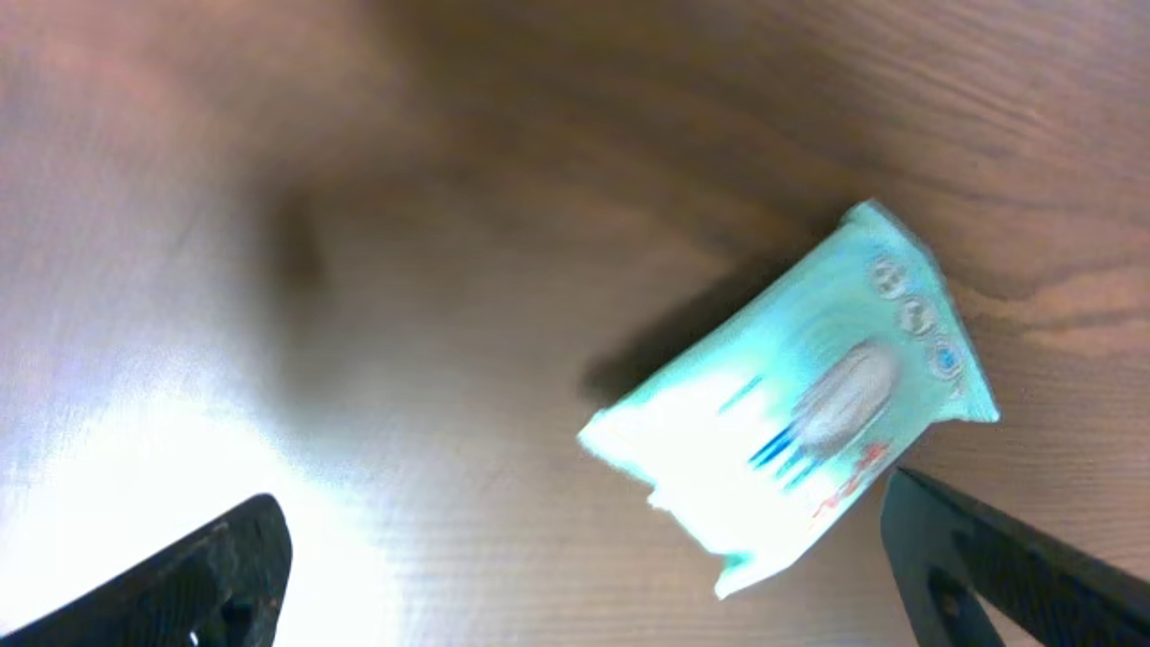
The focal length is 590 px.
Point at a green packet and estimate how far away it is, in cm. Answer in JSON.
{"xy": [773, 421], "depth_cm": 16.9}
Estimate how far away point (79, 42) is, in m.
0.124
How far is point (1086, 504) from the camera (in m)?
0.270
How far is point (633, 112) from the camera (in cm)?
17.0
